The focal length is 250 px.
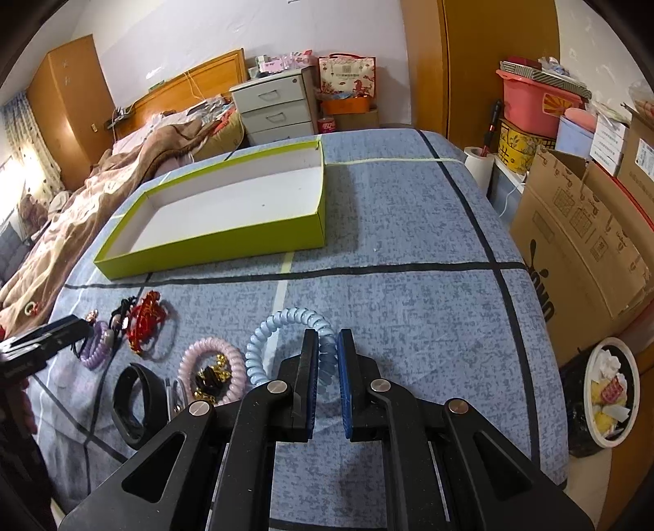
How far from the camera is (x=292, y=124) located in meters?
1.185

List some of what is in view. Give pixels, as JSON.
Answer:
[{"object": "bin", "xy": [609, 392]}, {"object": "black band", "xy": [135, 392]}, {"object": "light blue spiral hair tie", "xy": [282, 327]}]

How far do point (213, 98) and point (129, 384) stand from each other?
1770mm

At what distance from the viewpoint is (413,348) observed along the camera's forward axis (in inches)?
5.22

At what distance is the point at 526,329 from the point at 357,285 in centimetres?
12.1

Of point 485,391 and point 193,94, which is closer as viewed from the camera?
point 485,391

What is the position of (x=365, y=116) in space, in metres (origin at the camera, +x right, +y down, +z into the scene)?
(0.245, -0.973, 1.312)

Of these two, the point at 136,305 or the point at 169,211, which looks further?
the point at 169,211

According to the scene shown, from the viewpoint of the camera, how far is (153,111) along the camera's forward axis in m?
1.364

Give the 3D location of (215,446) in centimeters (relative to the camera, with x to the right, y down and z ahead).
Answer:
(-3.1, 4.9, 5.4)

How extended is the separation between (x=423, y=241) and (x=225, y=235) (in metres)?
0.152

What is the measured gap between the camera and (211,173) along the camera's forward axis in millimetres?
290

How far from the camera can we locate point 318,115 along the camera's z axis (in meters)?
1.286

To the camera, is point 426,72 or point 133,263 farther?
point 426,72

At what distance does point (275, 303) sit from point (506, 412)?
16.2cm

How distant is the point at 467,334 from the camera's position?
13.0 centimetres

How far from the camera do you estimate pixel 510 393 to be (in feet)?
0.329

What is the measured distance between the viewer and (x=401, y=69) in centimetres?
117.9
